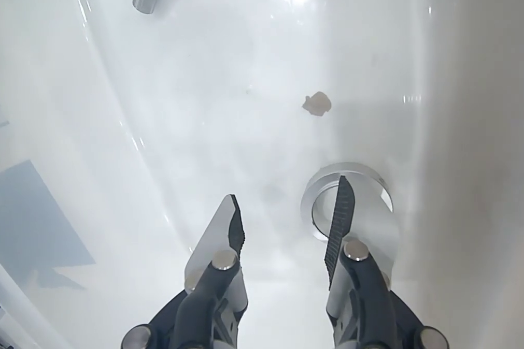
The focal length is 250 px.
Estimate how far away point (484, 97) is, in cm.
11.1
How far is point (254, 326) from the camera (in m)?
0.229
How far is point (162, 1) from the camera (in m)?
0.122
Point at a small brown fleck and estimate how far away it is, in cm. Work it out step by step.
Location: (316, 104)
Edges: (307, 95), (327, 111)
Apparent size = sqrt((327 - 307)^2 + (111 - 95)^2) = 26 px
Real size: about 1.3 cm
Depth = focal length * real size / apparent size = 250 * 1.3 / 26 = 12.5 cm
